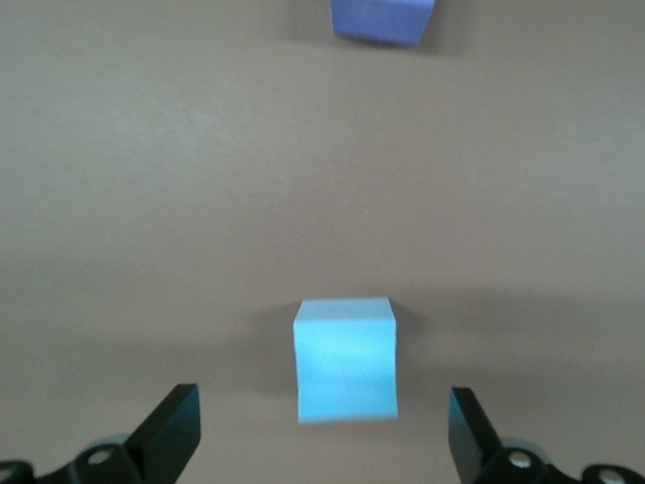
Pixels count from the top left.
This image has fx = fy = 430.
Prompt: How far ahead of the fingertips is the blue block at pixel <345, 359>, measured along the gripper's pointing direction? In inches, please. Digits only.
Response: 3.4

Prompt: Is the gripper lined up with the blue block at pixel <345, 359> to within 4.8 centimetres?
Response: yes

